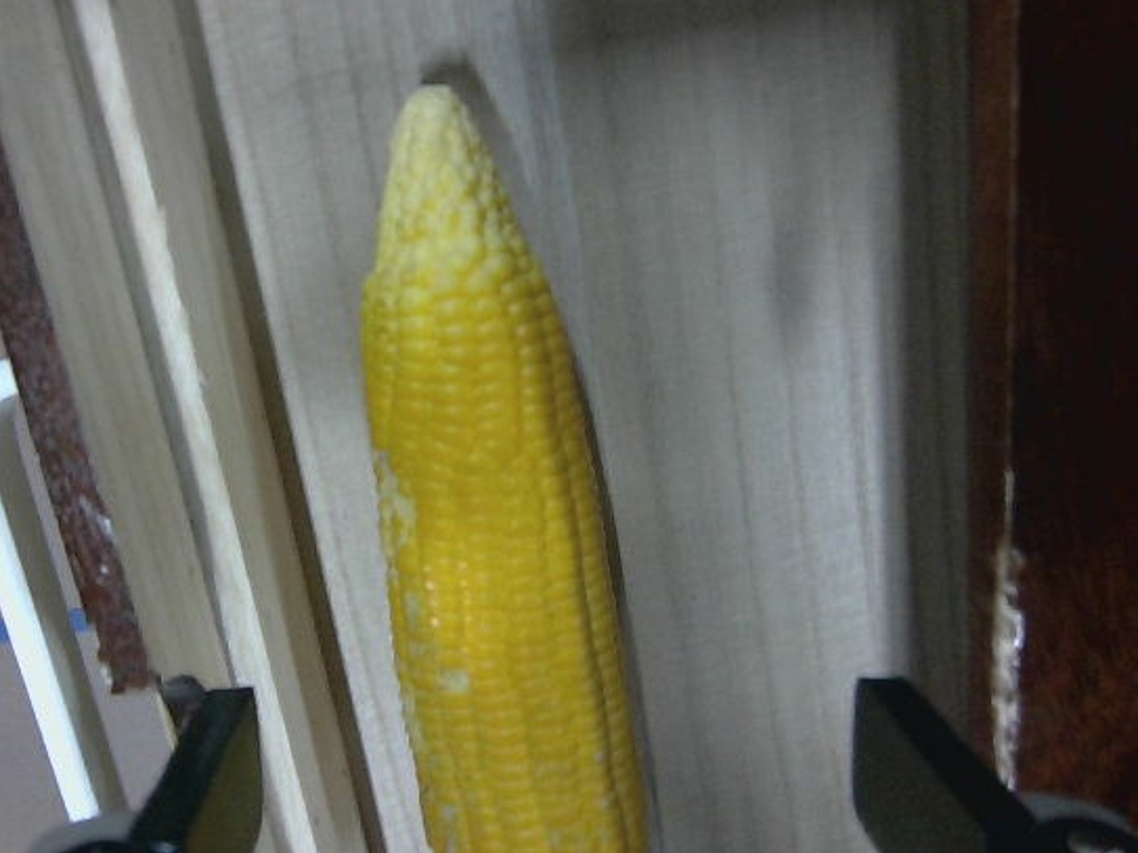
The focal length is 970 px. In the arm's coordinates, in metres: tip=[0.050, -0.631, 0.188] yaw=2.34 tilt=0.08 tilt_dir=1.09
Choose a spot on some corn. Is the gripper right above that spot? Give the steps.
Corn: at (499, 543)
Spot straight below the gripper: (534, 624)
Error right in the picture ≈ -0.006 m
Error up in the picture ≈ 0.017 m
Picture right, in the arm's axes = (cos(yaw), sin(yaw)) = (cos(2.34), sin(2.34)) = (-0.696, 0.718)
Picture up, in the arm's axes = (-sin(yaw), cos(yaw)) = (-0.718, -0.696)
Move = error right · picture right + error up · picture up = -0.006 · (-0.696, 0.718) + 0.017 · (-0.718, -0.696) = (-0.008, -0.016) m
Goal = tip + move = (0.050, -0.631) + (-0.008, -0.016) = (0.042, -0.647) m
Length of the move = √((-0.008)² + (-0.016)²) = 0.018 m
Lined up (within 0.02 m)? 0.018 < 0.02, so yes
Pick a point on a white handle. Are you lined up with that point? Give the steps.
White handle: at (9, 564)
Spot straight below the gripper: (534, 624)
Error right in the picture ≈ -0.106 m
Error up in the picture ≈ 0.010 m
Picture right, in the arm's axes = (cos(yaw), sin(yaw)) = (cos(2.34), sin(2.34)) = (-0.696, 0.718)
Picture up, in the arm's axes = (-sin(yaw), cos(yaw)) = (-0.718, -0.696)
Move = error right · picture right + error up · picture up = -0.106 · (-0.696, 0.718) + 0.010 · (-0.718, -0.696) = (0.067, -0.083) m
Goal = tip + move = (0.050, -0.631) + (0.067, -0.083) = (0.117, -0.714) m
Length of the move = √(0.067² + (-0.083)²) = 0.107 m
Lined up (within 0.02 m)? 0.107 ≥ 0.02, so no
